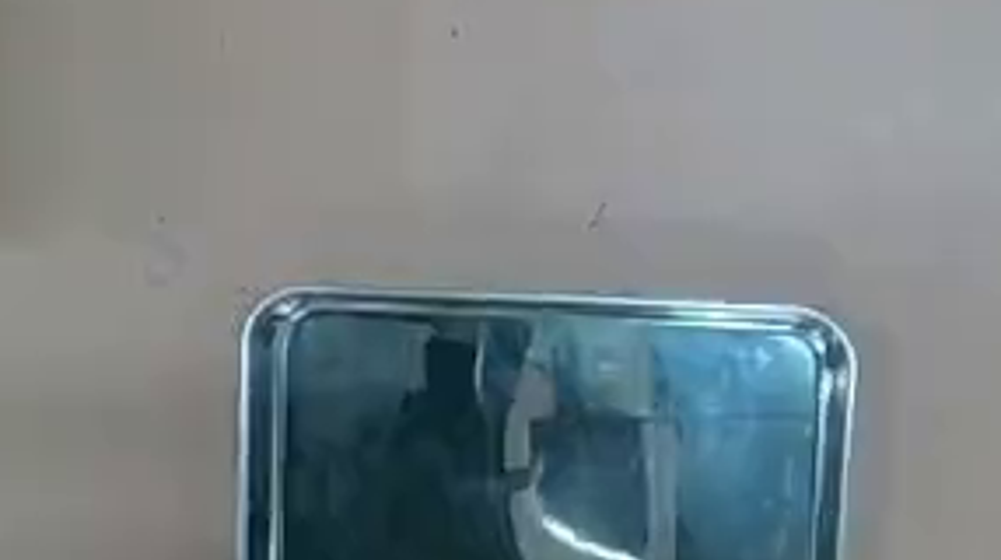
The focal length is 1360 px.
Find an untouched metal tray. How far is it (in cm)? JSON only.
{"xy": [540, 519], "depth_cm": 60.3}
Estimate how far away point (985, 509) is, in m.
0.611
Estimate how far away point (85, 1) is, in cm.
58.3
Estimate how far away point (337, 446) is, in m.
0.597
